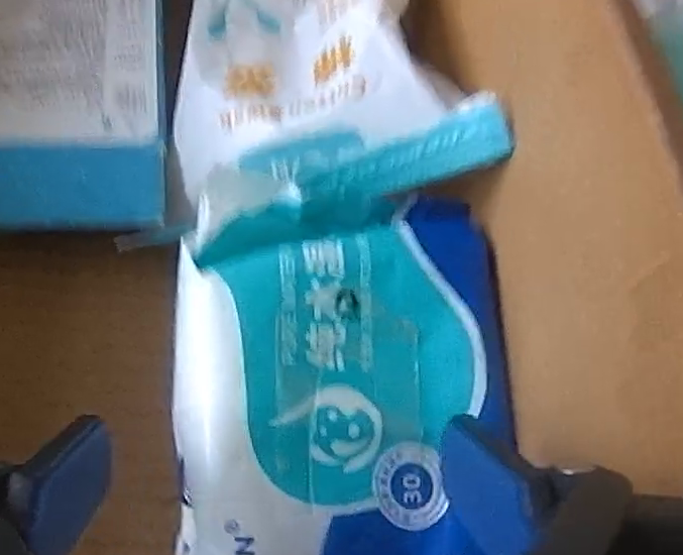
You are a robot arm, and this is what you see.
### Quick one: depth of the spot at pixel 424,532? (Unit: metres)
I'd estimate 0.165 metres.

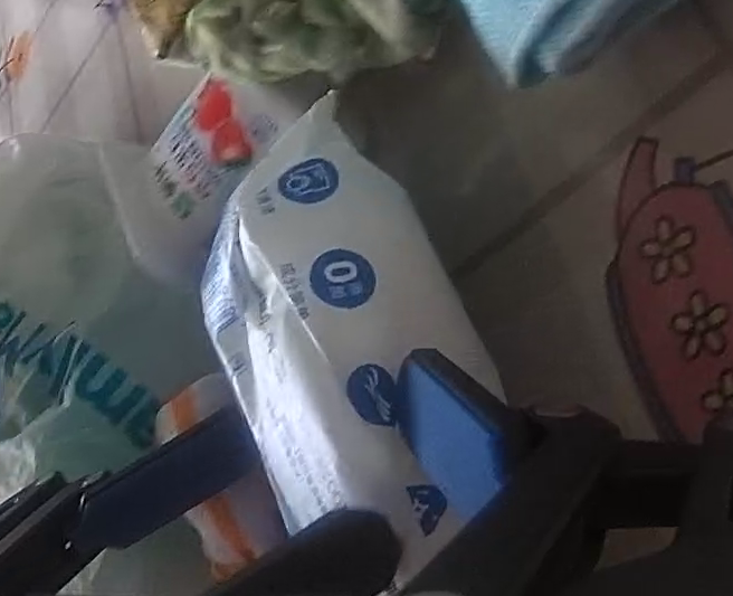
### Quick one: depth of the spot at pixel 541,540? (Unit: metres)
I'd estimate 0.075 metres.

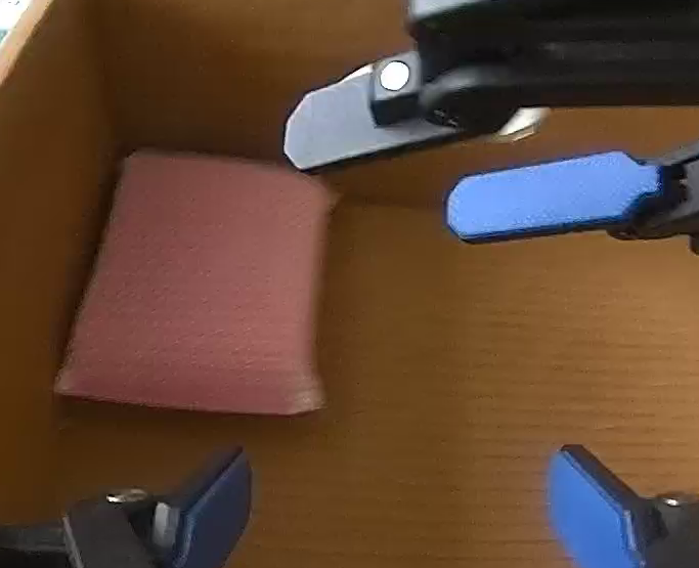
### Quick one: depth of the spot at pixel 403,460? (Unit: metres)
I'd estimate 0.255 metres.

